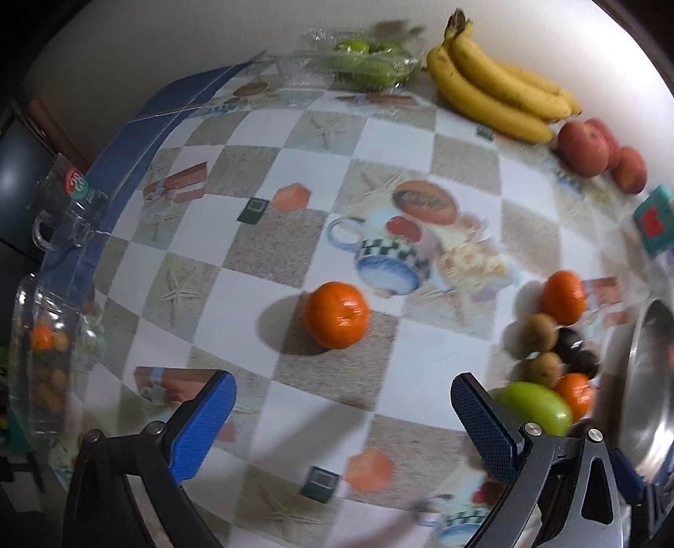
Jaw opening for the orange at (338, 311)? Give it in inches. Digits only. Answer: 1.4
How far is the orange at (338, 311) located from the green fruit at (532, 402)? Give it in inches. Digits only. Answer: 5.0
